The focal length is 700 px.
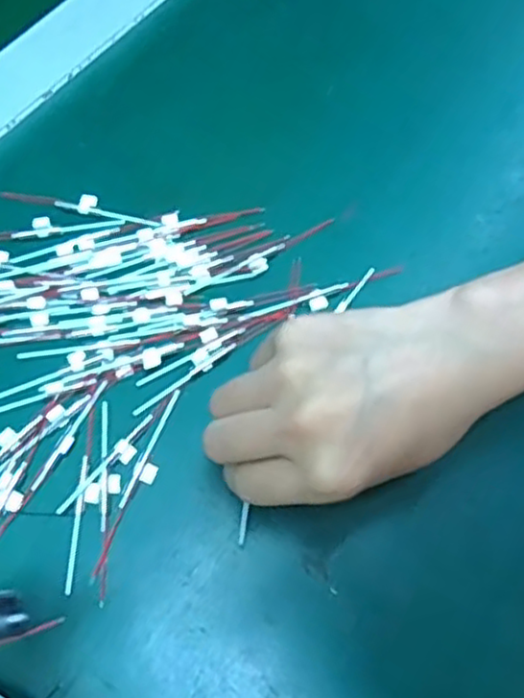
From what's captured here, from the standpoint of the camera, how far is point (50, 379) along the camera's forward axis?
34.0 centimetres

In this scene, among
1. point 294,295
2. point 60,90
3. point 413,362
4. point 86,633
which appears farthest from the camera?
point 60,90

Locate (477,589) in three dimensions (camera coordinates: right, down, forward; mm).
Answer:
(96, 107, 320)

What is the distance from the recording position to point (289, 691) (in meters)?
0.305

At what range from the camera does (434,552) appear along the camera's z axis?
0.324m

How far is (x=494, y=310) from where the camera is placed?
27.8 cm

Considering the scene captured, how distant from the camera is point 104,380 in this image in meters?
0.342

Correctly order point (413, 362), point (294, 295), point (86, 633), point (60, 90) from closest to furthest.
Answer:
point (413, 362) → point (86, 633) → point (294, 295) → point (60, 90)

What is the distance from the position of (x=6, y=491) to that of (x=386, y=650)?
0.184 meters

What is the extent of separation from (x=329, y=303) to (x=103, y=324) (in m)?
0.116

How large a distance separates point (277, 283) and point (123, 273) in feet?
0.265

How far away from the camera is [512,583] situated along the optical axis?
32.0cm

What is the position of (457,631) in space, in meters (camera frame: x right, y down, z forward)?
(0.085, 0.123, 0.314)

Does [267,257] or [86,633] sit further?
[267,257]

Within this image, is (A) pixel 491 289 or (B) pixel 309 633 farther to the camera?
(B) pixel 309 633

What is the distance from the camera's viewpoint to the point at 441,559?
323 millimetres

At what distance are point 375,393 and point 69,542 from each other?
6.13 inches

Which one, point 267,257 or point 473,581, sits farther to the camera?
point 267,257

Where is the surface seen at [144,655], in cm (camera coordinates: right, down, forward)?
(-5.0, 13.0, 30.5)

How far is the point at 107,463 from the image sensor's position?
32.7 centimetres

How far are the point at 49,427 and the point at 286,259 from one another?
5.75 inches

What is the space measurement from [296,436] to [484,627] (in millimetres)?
137

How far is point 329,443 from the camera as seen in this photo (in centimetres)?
25.5
